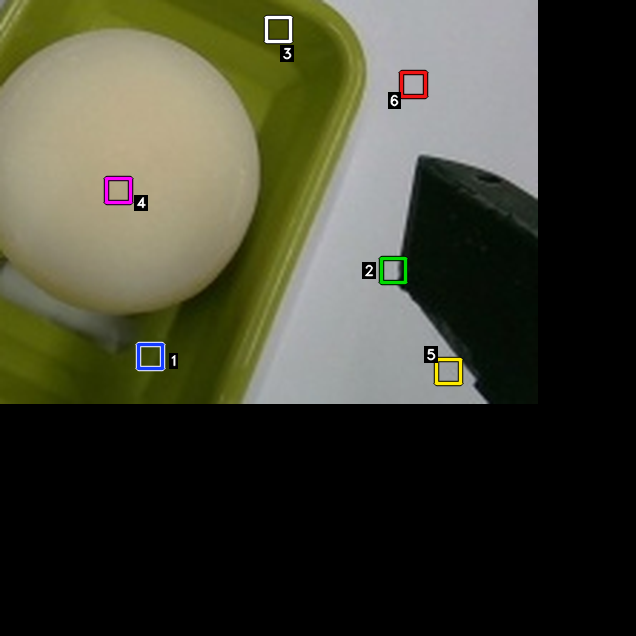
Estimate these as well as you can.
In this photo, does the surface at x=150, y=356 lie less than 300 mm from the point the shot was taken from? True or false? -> true
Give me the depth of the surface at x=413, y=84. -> 216 mm
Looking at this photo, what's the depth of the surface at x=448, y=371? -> 195 mm
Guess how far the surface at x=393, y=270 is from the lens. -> 198 mm
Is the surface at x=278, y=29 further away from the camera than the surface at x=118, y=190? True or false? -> true
